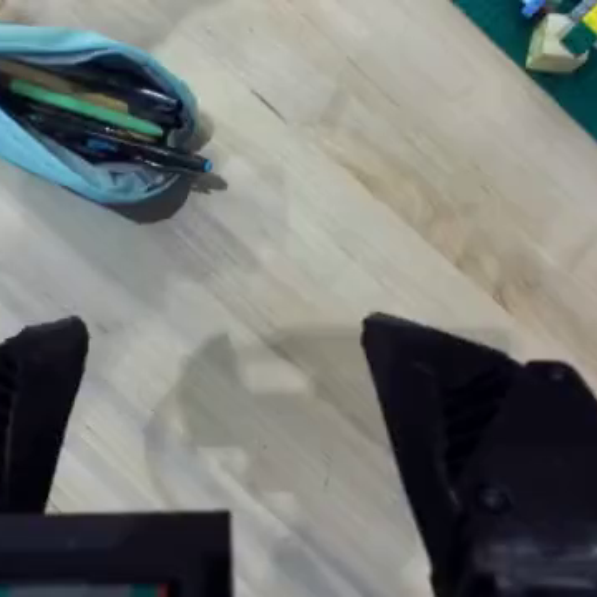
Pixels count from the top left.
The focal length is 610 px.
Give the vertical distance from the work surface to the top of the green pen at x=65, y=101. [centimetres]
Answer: 3.8cm
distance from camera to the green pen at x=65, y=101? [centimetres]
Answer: 43.3cm
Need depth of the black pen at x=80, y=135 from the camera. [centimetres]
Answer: 42.6cm
